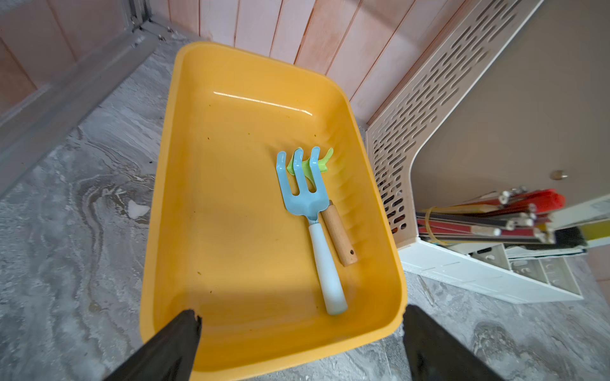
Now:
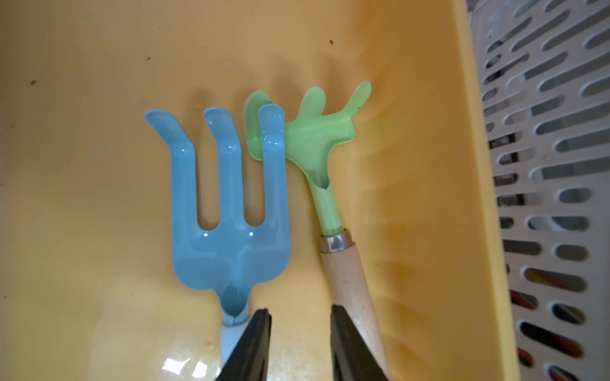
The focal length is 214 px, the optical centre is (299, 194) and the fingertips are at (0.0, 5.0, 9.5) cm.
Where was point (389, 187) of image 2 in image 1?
[344, 184]
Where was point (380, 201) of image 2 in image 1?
[341, 191]
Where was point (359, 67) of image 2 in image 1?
[327, 144]
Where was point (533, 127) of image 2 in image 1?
[388, 162]
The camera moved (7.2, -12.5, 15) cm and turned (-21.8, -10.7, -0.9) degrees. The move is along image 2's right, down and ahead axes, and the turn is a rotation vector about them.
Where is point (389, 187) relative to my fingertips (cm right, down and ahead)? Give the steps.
In image 1: (344, 184)
Lens distortion: small
With the camera's turn undone = (344, 184) rotated by (21.8, 10.7, 0.9) degrees = (396, 94)
Shift in y = 94 - 187 = -93 px
Pixels from centre = 94 - 194 = -100 px
Depth = (focal length * move down - pixels from centre * move ahead) / shift = (214 * (-12.5) - (-100) * 15) / (-93) = (-2675 - (-1500)) / (-93) = -1175 / (-93) = 12.6 cm
Right of the camera = (x - centre x) * depth / focal length = (389 - 299) * 12.6 / 214 = 5.3 cm
Down from the camera = (y - centre y) * depth / focal length = (187 - 194) * 12.6 / 214 = -0.4 cm
From the fingertips = (right, down, depth) - fingertips = (5.3, -0.4, 12.6) - (0.0, 5.0, 9.5) = (5.3, -5.4, 3.1) cm
Between the fingers? no
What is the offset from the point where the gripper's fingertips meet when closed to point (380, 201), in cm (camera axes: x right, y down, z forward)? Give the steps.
In image 1: (341, 191)
Lens distortion: small
With the camera's turn undone = (341, 191) rotated by (21.8, 10.7, 0.9) degrees = (392, 103)
Shift in y = 103 - 201 = -98 px
Pixels from centre = 103 - 194 = -91 px
Depth = (focal length * move down - pixels from centre * move ahead) / shift = (214 * (-12.5) - (-91) * 15) / (-98) = (-2675 - (-1365)) / (-98) = -1310 / (-98) = 13.4 cm
Right of the camera = (x - centre x) * depth / focal length = (380 - 299) * 13.4 / 214 = 5.1 cm
Down from the camera = (y - centre y) * depth / focal length = (201 - 194) * 13.4 / 214 = 0.4 cm
From the fingertips = (right, down, depth) - fingertips = (5.1, 0.4, 13.4) - (0.0, 5.0, 9.5) = (5.1, -4.6, 3.9) cm
Between the fingers? no
